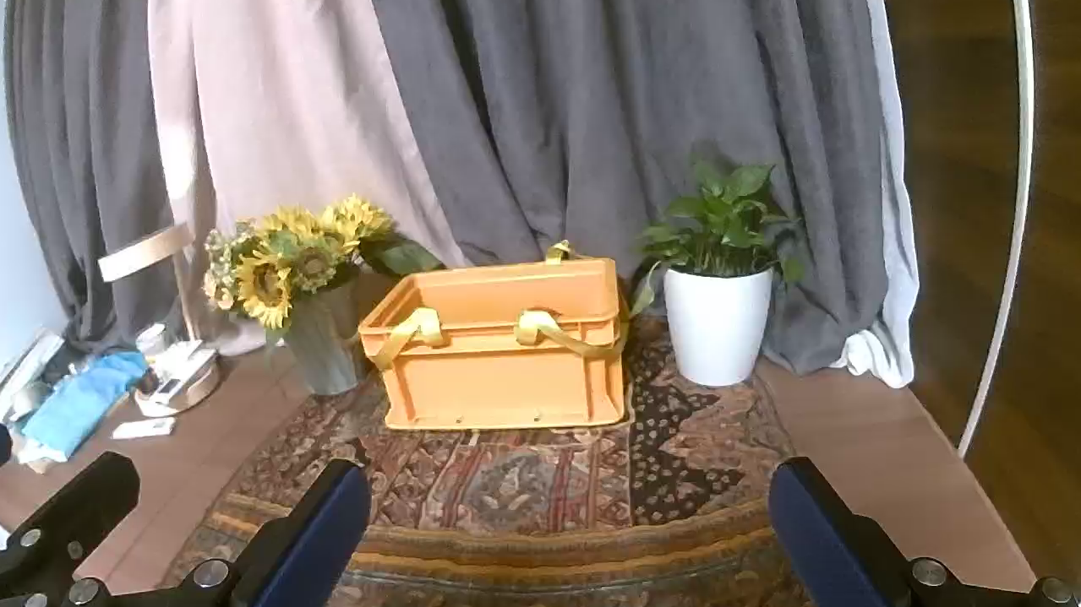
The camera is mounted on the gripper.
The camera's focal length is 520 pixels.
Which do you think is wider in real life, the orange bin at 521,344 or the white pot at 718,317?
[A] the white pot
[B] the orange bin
B
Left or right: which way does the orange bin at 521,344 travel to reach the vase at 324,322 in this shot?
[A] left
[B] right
A
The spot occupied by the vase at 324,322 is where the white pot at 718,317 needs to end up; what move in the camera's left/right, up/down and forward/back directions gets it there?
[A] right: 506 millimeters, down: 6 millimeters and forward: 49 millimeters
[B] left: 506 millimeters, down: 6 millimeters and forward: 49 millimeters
B
